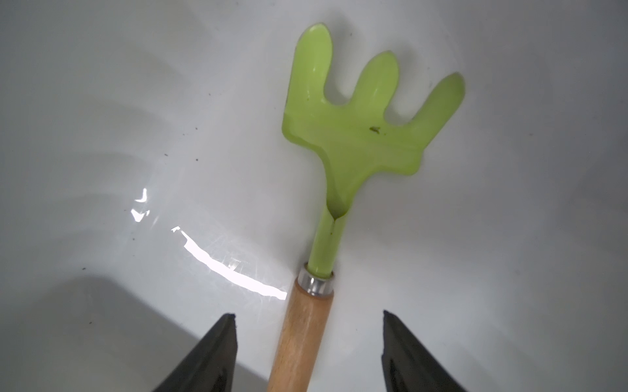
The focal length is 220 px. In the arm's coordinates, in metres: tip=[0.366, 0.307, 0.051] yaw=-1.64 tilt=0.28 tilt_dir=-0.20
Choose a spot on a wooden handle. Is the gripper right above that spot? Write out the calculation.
Wooden handle: pixel (308, 308)
Spot straight below the gripper: (306, 292)
Offset right in the image ~ 0.000 m
Offset up in the image ~ -0.007 m
Image right, in the arm's axes = (cos(yaw), sin(yaw)) = (cos(-1.64), sin(-1.64)) = (-0.069, -0.998)
Image up, in the arm's axes = (-sin(yaw), cos(yaw)) = (0.998, -0.069)
Move = offset right * image right + offset up * image up = 0.000 * (-0.069, -0.998) + (-0.007) * (0.998, -0.069) = (-0.007, 0.000) m
Goal = tip + move = (0.366, 0.307) + (-0.007, 0.000) = (0.359, 0.307) m
Length of the move = sqrt((-0.007)**2 + 0.000**2) = 0.007 m
Lined up (within 0.02 m)? 0.007 < 0.02, so yes
